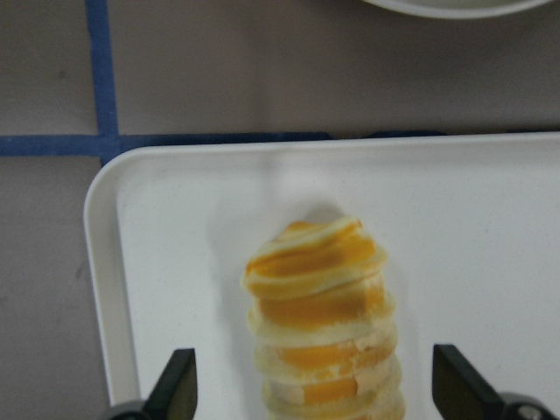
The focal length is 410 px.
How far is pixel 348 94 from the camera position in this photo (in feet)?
0.609

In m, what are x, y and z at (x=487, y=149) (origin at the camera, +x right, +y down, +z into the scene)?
(0.094, -0.028, 0.185)

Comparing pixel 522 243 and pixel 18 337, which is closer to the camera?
pixel 522 243

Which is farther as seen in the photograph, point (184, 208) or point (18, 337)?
point (18, 337)

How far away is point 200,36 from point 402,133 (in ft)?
0.333

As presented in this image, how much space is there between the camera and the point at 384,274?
0.202m

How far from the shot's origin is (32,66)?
0.186m

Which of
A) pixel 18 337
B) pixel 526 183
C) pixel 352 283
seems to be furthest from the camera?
pixel 18 337

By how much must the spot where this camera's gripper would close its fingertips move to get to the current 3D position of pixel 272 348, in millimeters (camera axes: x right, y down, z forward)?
(-16, 1, 13)

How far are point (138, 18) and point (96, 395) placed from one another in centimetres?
19.7

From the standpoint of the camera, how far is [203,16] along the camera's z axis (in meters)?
0.180

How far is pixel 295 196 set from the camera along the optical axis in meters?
0.194

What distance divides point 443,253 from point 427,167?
1.71 inches

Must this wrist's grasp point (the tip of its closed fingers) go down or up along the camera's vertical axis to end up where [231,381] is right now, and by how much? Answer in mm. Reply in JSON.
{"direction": "down", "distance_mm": 35}

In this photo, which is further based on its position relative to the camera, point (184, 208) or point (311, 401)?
point (184, 208)

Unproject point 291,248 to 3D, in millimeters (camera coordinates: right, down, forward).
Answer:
(4, 16, 171)

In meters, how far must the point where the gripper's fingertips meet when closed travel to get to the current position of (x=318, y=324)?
0.013

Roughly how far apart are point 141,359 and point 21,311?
6.8 cm

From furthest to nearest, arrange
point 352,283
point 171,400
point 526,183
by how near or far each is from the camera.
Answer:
point 526,183 > point 352,283 > point 171,400

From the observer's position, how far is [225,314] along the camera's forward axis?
20.9 cm

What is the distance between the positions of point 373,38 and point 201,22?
7.6 centimetres

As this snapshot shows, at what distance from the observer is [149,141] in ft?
0.633

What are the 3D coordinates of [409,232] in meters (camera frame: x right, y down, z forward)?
(0.062, 0.011, 0.197)

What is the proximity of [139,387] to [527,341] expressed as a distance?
0.205 meters

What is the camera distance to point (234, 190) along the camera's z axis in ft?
0.637

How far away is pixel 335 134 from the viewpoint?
0.623 ft

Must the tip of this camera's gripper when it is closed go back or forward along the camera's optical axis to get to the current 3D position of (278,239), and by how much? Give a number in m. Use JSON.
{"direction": "forward", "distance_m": 0.019}
